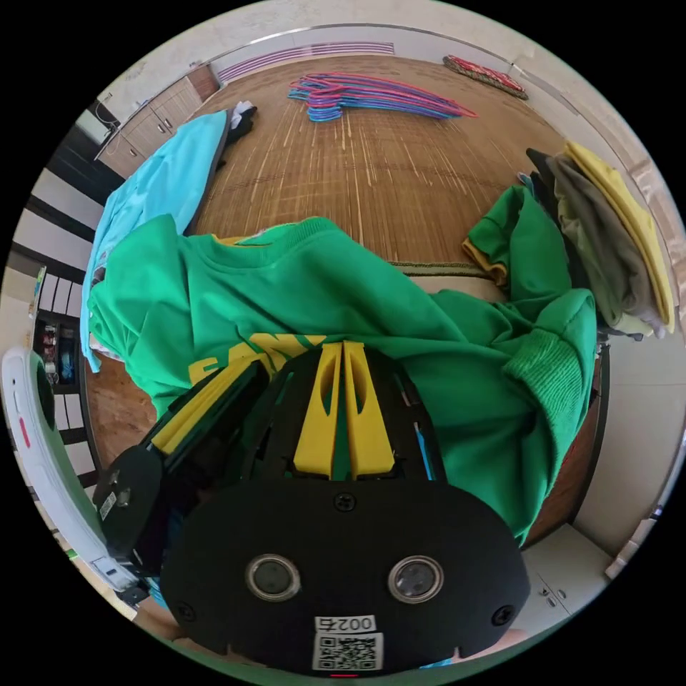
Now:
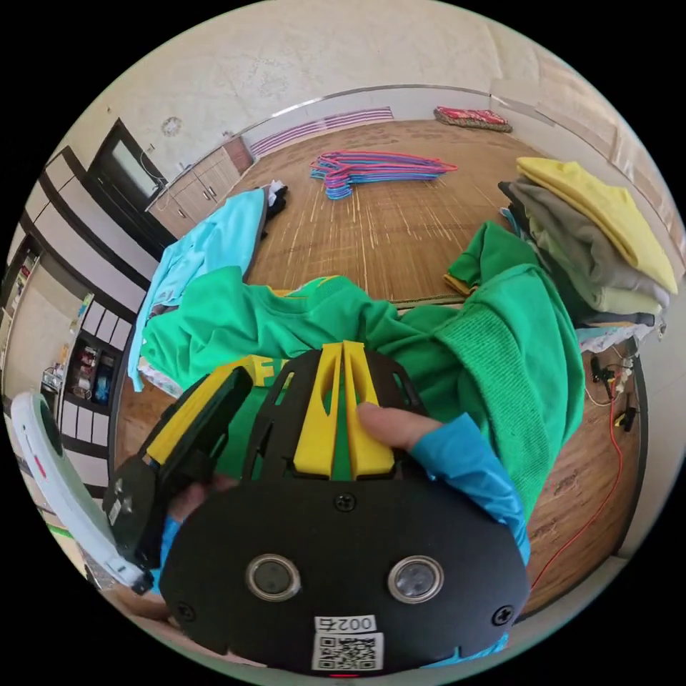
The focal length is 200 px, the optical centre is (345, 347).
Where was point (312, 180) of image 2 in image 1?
[290, 100]
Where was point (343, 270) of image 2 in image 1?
[328, 211]
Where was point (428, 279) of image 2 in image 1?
[441, 239]
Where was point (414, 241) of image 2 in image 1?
[424, 185]
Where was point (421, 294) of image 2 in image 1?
[433, 257]
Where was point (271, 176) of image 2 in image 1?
[238, 98]
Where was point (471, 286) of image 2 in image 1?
[494, 263]
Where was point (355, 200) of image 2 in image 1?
[345, 124]
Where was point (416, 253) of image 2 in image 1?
[427, 201]
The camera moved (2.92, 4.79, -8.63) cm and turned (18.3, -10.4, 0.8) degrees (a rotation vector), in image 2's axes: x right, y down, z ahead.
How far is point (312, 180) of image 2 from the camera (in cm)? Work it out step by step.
Match in image 1: (290, 100)
Lens distortion: too large to triangulate
Depth by eye ≈ 71.1 cm
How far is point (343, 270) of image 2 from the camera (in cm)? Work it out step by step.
Match in image 1: (328, 211)
Lens distortion: too large to triangulate
Depth by eye ≈ 39.9 cm
